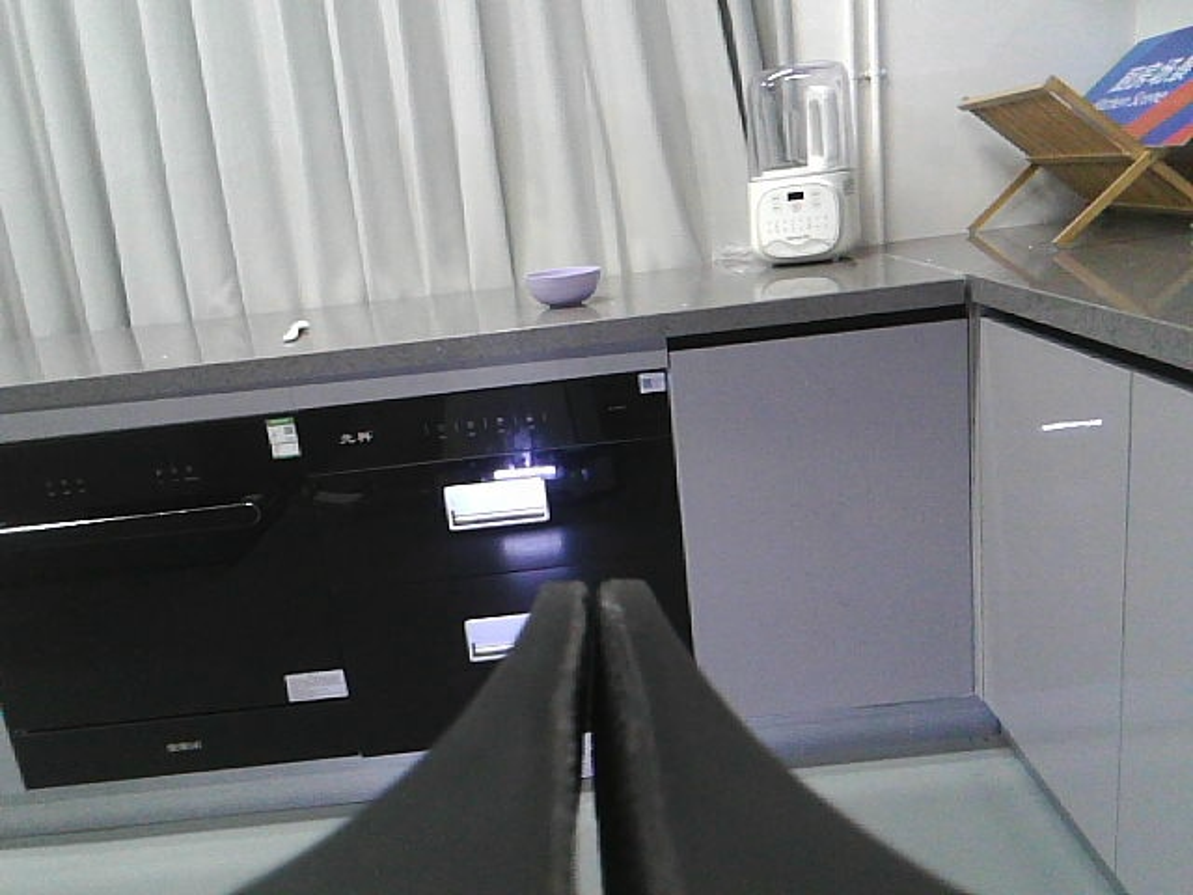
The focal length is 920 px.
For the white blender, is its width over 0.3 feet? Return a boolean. true
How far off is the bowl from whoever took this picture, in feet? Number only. 5
